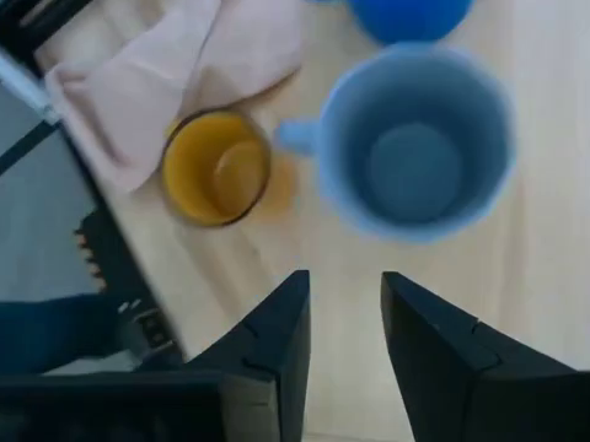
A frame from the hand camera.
The surface at (188, 84) and the surface at (513, 346) sit about 41.5 cm from each other.
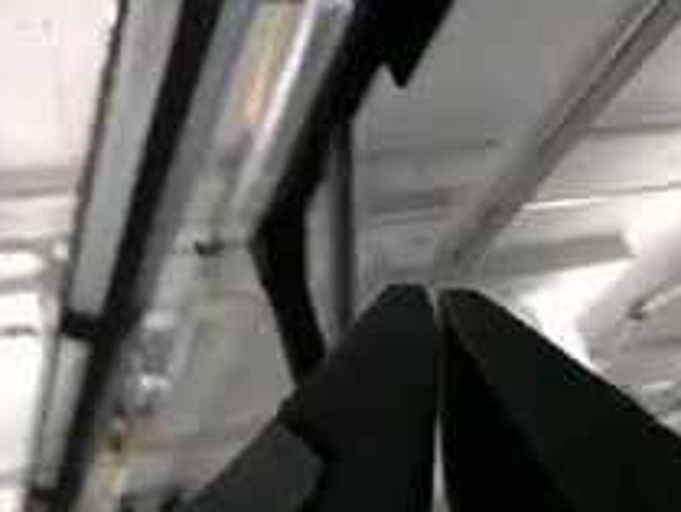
The surface at (60, 392) and the surface at (356, 373) sit about 289.3 cm from each other.
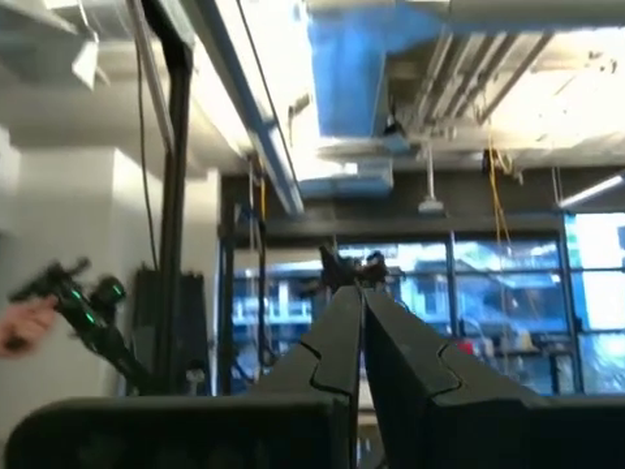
The surface at (167, 322) and the surface at (281, 81) sit about 263.6 cm from each other.
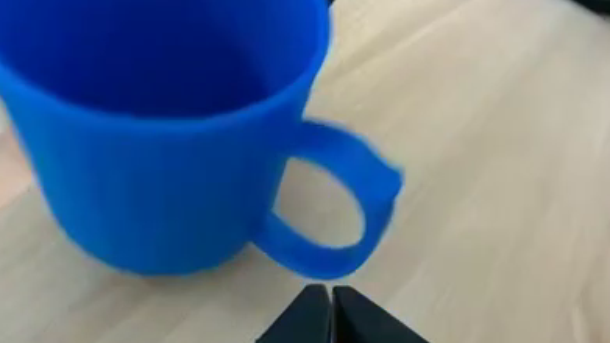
The surface at (602, 125) and the surface at (417, 264) sit about 17.5 cm from each other.
